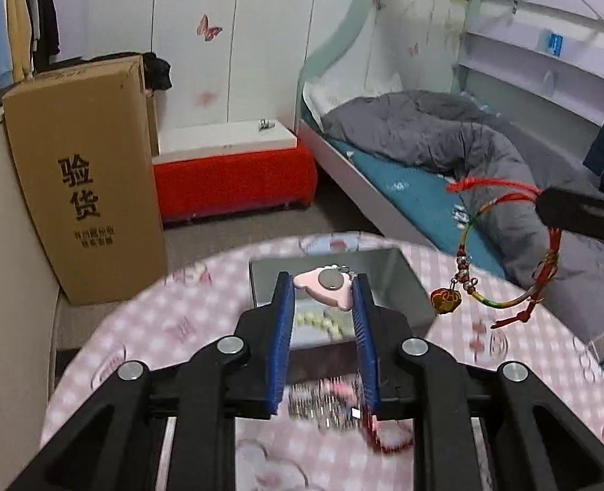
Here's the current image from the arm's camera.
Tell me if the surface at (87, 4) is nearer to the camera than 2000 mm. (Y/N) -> Y.
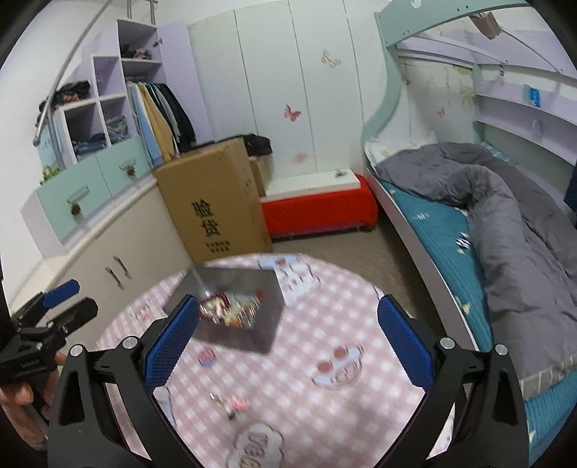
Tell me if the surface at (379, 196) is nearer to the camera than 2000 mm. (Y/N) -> Y.
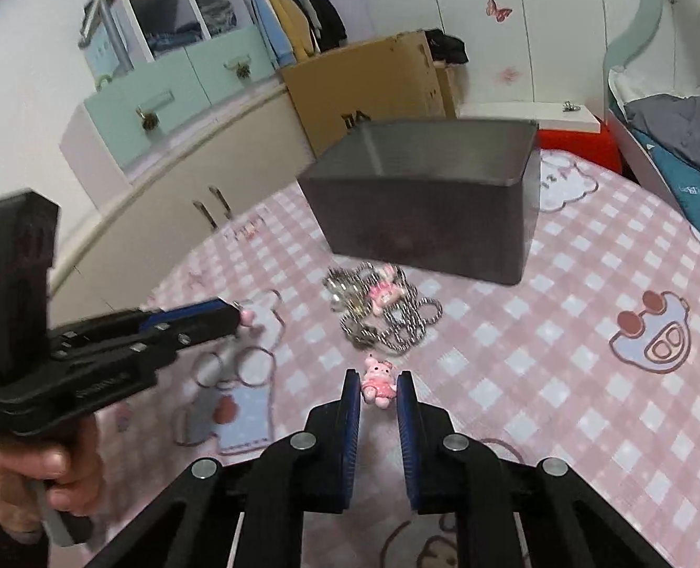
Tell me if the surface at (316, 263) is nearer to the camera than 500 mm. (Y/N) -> Y.
